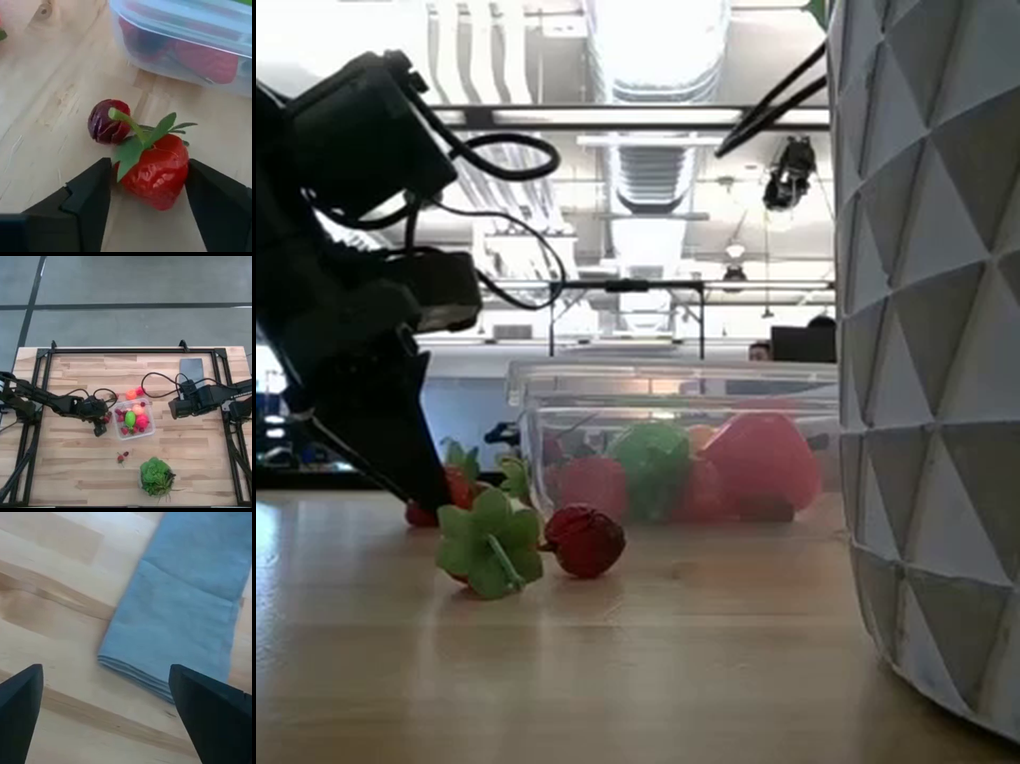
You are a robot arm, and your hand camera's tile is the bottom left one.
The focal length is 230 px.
Operator question: how far should I jog the arm left/right and up/down to center on the folded grey cloth located at column 192, row 592? right: 99 millimetres, up: 10 millimetres
I need the approach-axis distance from the fingertips to the folded grey cloth located at column 192, row 592. 160 millimetres
